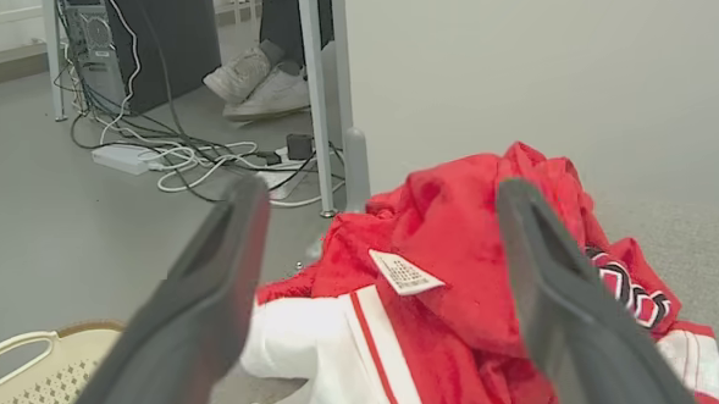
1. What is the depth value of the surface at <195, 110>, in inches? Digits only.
75.7
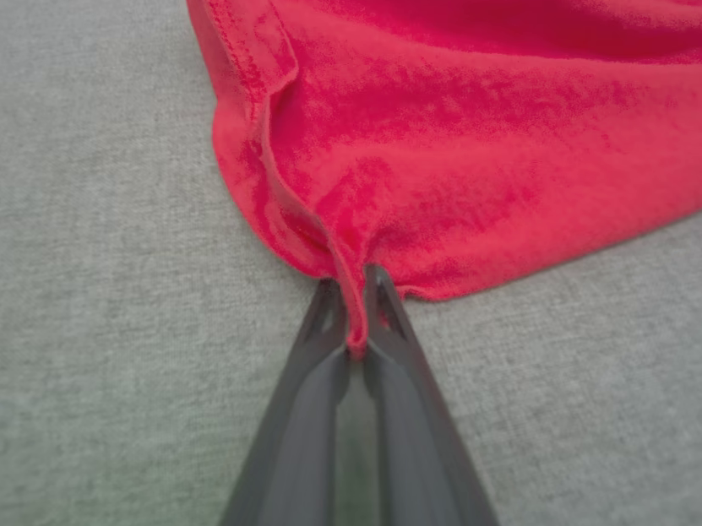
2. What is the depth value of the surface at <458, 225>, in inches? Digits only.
4.2
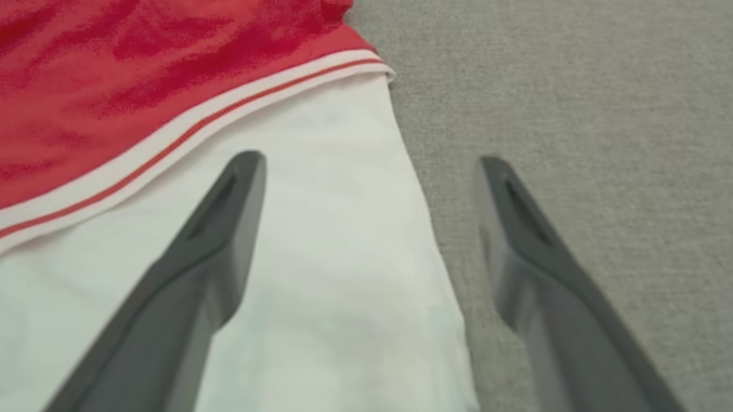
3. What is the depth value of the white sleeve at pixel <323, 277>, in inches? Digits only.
5.9
